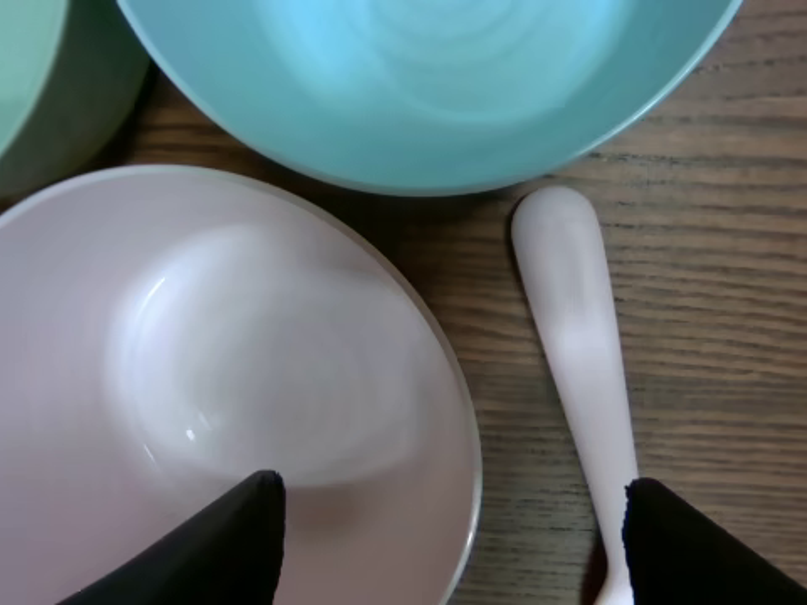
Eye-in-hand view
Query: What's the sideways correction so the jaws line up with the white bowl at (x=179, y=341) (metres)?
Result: Close to 0.08 metres to the left.
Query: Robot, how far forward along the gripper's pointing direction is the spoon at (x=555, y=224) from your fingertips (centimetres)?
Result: I'd say 6 centimetres.
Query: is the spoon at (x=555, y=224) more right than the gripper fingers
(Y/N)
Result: Y
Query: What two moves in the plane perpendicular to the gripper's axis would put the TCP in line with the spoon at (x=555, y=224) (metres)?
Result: Go 0.03 metres to the right and 0.03 metres up.
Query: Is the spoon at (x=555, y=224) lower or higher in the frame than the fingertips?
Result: The spoon at (x=555, y=224) is higher in the frame.
